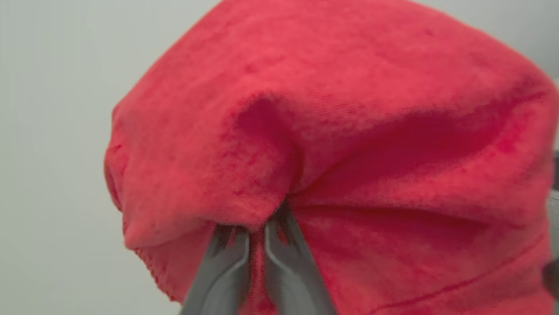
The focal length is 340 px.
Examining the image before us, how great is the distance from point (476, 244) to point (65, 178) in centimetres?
59.0

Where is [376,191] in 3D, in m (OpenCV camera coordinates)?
(0.023, 0.008, 0.083)

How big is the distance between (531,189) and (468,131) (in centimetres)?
1.8

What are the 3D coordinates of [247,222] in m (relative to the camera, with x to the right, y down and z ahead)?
(-0.008, 0.016, 0.081)

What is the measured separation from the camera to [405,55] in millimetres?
81

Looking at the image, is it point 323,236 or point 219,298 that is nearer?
point 219,298

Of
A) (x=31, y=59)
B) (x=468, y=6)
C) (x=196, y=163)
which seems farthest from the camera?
(x=468, y=6)

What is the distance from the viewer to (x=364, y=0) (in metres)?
0.088

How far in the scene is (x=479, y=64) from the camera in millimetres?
78

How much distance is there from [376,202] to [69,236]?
0.611m

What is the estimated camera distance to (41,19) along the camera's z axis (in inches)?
18.47

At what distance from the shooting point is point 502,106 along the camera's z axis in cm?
7.7

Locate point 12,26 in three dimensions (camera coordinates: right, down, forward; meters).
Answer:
(-0.364, -0.179, 0.453)

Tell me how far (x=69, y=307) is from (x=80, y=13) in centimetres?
49.3

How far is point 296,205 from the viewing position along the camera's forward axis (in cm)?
9.3

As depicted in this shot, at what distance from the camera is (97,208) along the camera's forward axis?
1.848 ft

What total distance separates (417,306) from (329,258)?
0.086ft

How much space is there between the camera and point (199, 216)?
0.272 feet

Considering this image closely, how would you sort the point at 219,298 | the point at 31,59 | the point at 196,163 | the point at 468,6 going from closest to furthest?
the point at 219,298 < the point at 196,163 < the point at 31,59 < the point at 468,6

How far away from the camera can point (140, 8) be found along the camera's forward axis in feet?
1.742

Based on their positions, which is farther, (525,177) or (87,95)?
(87,95)

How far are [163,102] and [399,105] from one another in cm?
6.5

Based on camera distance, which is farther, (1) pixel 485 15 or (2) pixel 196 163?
(1) pixel 485 15
